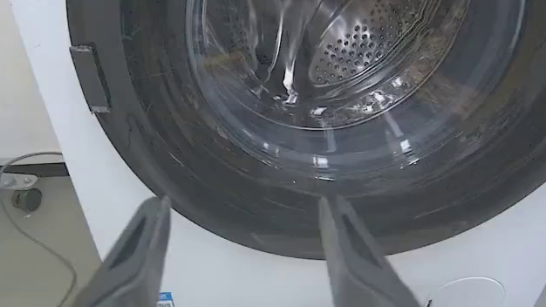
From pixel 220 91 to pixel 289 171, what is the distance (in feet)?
0.382

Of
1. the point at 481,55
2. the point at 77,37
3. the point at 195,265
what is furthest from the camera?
the point at 195,265

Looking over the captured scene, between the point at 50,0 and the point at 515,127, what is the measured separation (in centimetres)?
45.2

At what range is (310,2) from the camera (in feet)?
1.405

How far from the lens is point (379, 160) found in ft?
1.600

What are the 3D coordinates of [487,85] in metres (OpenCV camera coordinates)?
(0.214, -0.068, 0.436)

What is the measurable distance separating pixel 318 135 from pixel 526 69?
0.212 m

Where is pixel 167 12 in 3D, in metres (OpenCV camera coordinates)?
(-0.096, -0.127, 0.390)

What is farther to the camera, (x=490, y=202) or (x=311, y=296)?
(x=311, y=296)

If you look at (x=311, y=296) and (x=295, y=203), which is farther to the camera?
(x=311, y=296)

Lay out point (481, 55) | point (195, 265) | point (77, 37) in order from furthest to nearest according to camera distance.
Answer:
point (195, 265)
point (481, 55)
point (77, 37)

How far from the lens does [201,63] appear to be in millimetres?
433

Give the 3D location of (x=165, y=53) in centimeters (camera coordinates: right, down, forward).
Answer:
(-10.3, -9.4, 40.5)

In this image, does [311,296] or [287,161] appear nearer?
[287,161]

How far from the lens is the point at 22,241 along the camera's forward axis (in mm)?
903

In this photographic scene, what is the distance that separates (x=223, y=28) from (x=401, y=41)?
183 mm

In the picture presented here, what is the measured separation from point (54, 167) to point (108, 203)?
0.692 meters

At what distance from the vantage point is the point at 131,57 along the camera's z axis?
387mm

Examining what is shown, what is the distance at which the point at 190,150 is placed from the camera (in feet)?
1.434

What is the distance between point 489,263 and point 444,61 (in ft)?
0.956

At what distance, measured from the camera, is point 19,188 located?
995 mm

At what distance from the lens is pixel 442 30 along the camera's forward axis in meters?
0.439

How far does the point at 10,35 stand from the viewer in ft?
2.980
